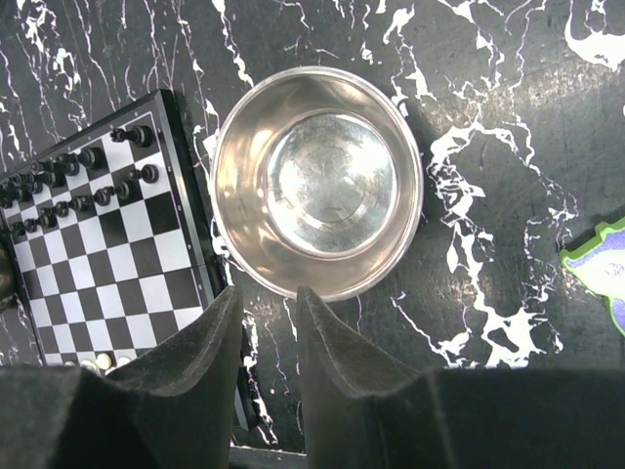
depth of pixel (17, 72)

415 mm

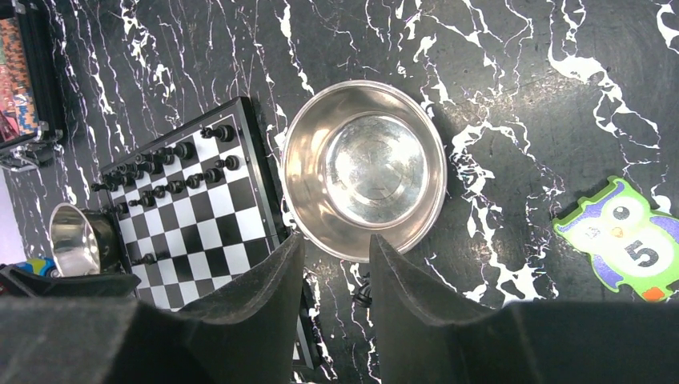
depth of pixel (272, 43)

332 mm

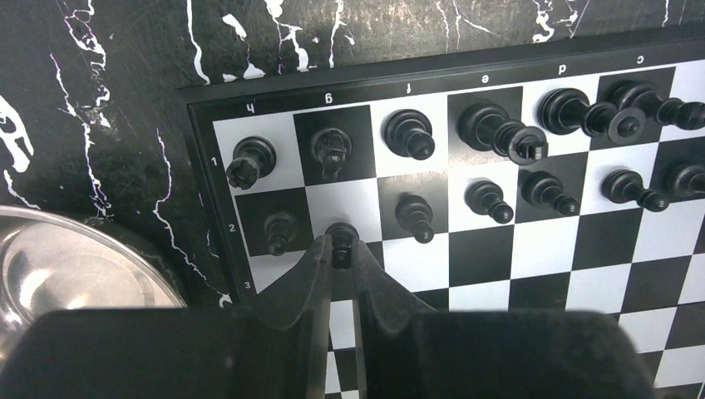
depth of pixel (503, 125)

127 mm

